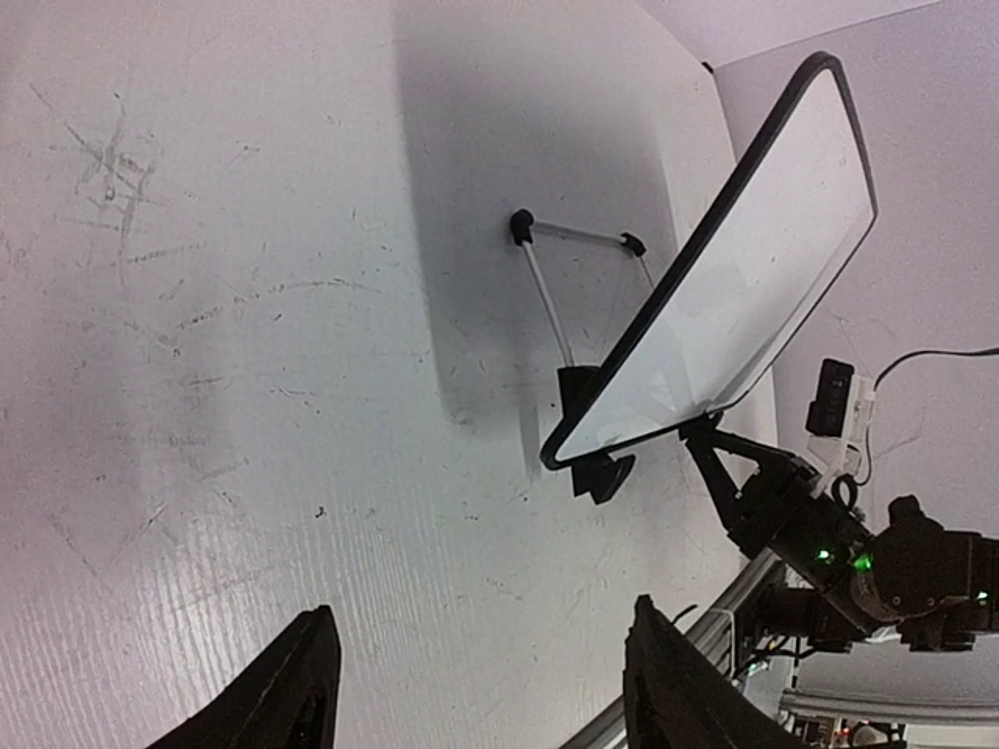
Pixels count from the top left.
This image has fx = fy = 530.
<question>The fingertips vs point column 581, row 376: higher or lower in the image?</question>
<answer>lower</answer>
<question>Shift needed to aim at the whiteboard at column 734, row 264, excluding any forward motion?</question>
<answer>10 centimeters to the right / 4 centimeters up</answer>
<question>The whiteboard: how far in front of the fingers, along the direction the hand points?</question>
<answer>approx. 13 centimeters</answer>
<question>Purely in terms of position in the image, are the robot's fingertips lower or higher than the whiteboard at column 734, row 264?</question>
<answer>lower</answer>
